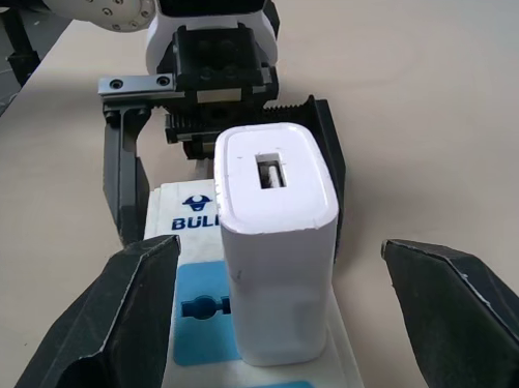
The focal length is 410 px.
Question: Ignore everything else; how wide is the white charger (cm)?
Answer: Approx. 2.3 cm.

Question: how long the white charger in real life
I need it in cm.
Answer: Approx. 6.3 cm.

